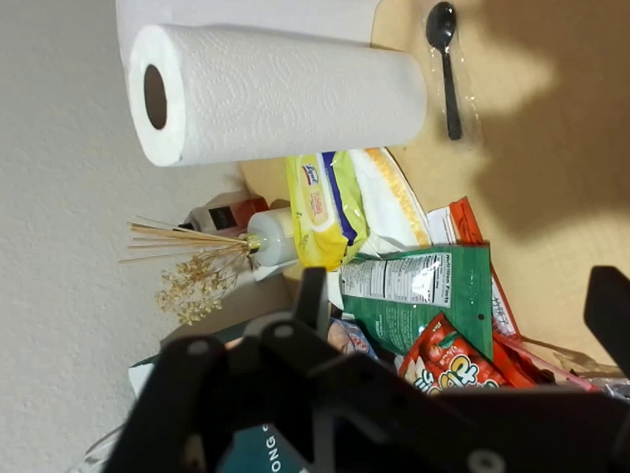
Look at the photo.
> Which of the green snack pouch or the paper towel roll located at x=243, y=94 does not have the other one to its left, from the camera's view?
the paper towel roll
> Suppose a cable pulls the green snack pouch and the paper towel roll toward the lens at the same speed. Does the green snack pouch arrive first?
no
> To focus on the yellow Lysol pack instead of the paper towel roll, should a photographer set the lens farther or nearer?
farther
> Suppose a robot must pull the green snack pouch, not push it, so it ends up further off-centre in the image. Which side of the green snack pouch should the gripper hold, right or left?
right
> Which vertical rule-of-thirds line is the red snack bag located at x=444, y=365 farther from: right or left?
left
